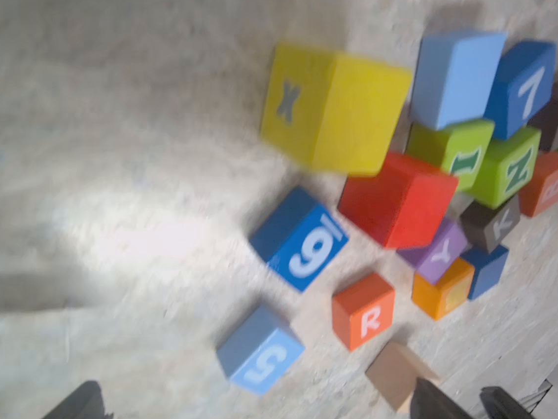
Prompt: Should you shift left or right to be lined up with the yellow block at x=438, y=297?
Response: The answer is right.

Prompt: What's the forward offset of the yellow block at x=438, y=297 from the fingertips along the tool axis? Use centimetres.
Response: About 8.4 cm along the axis.

